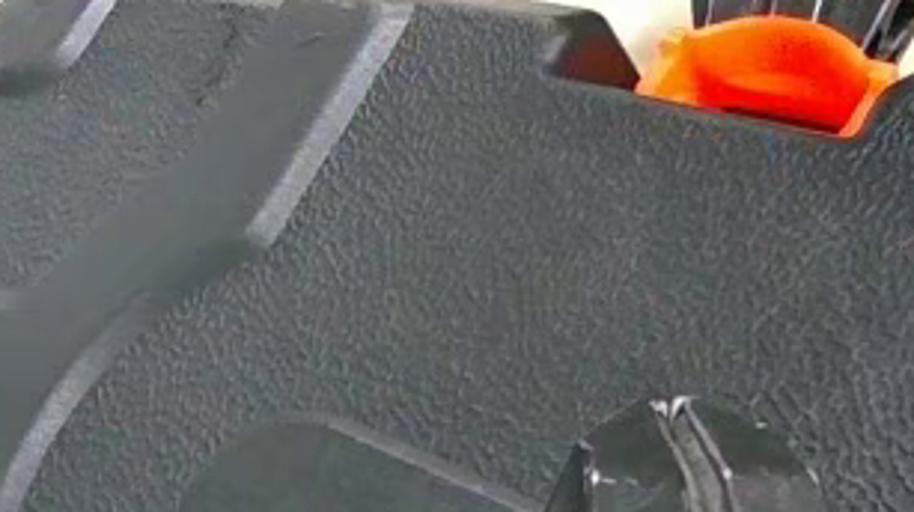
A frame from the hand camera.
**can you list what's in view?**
dark textured plastic surface, orange piece, shiny black part at the bottom

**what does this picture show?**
it's a close-up of a dark grey textured plastic surface with raised and smooth areas, an orange piece at the top right edge and a shiny black part at the bottom.

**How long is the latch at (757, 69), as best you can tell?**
around 0.030 m

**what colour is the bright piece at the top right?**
it's orange.

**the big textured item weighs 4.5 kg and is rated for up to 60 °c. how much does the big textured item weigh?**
it weighs 4.5 kg.

